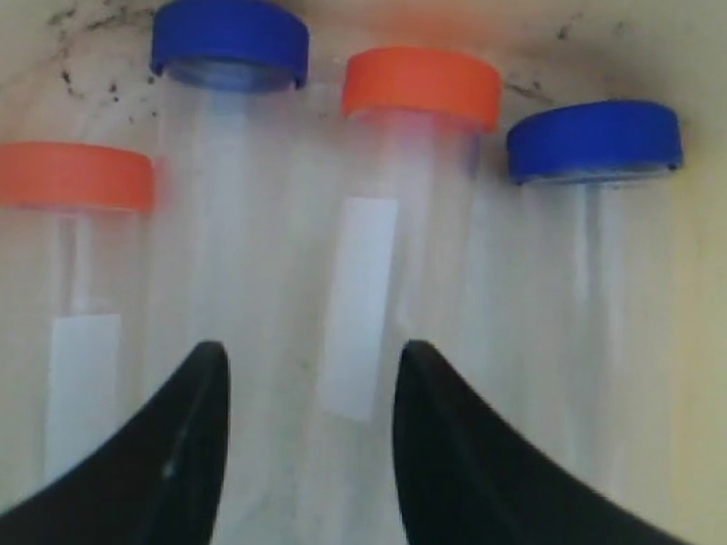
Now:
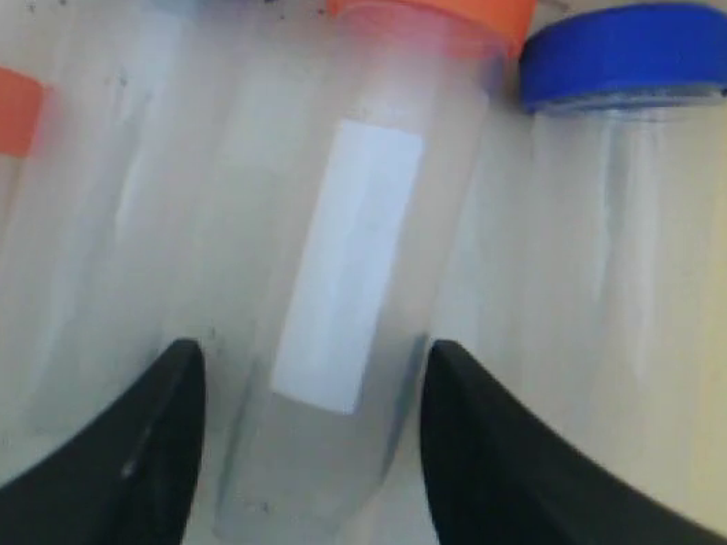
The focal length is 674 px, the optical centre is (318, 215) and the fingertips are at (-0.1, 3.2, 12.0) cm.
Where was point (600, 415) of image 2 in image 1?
[584, 424]
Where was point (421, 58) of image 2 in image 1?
[415, 147]
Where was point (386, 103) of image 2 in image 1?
[390, 181]
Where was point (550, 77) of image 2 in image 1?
[528, 158]
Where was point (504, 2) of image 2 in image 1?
[477, 102]
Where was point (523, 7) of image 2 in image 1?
[493, 105]
